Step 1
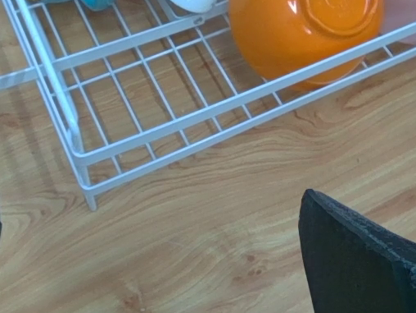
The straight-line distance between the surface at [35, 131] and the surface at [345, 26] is 249 mm.
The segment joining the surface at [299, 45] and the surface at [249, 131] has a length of 101 mm.
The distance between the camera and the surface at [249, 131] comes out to 446 mm.
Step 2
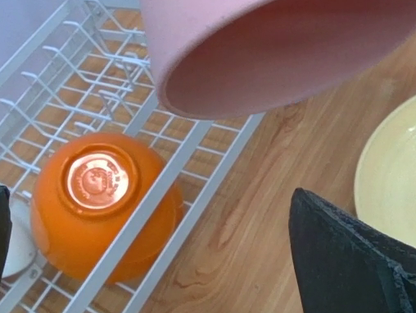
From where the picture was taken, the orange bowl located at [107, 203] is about 354 mm away.
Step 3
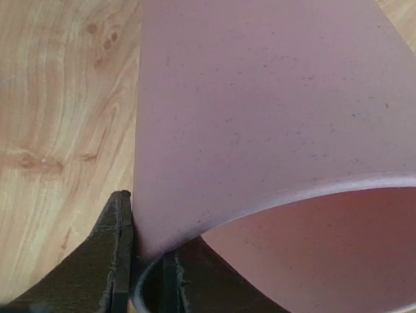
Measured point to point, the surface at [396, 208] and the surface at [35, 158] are 208 mm apart.
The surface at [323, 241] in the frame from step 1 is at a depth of 133 mm.
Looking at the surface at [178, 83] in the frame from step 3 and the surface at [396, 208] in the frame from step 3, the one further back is the surface at [396, 208] in the frame from step 3.
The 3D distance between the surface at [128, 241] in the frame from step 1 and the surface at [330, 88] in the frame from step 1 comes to 190 mm.
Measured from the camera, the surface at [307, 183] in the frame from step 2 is 451 mm away.
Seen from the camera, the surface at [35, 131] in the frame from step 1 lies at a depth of 422 mm.
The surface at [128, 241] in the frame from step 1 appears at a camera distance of 397 mm.
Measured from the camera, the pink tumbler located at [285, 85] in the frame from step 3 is 108 mm away.
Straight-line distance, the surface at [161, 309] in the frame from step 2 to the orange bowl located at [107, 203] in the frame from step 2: 115 mm.
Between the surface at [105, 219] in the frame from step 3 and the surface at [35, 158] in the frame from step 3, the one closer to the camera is the surface at [105, 219] in the frame from step 3.
